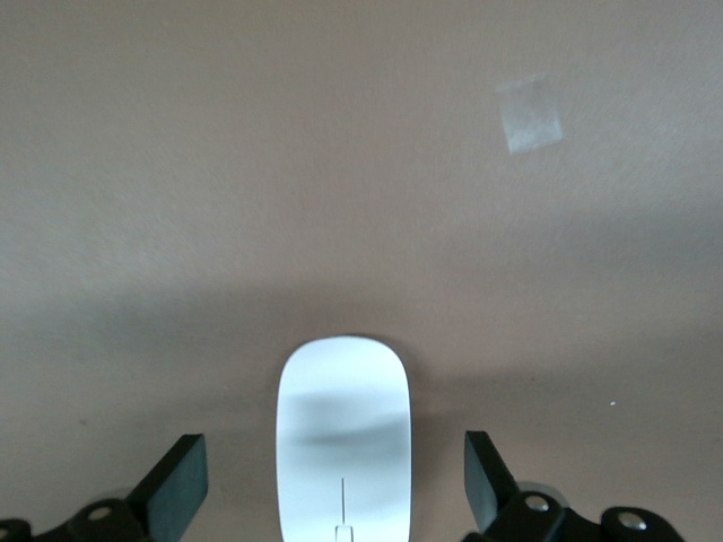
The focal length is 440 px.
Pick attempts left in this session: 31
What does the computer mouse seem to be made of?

It seems to be made of smooth white plastic.

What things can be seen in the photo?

A white computer mouse and a small pale piece of what looks like tape on a plain surface, with two black gripper fingers at the bottom edge.

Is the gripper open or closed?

It is open.

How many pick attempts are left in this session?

31 pick attempts

What's the range from the camera to the mouse at pixel x=342, y=438? Round it.

The mouse at pixel x=342, y=438 sits about 8 in away.

What's the distance from my viewpoint to the spot at pixel x=212, y=314? Round it.

It's 8 in away.

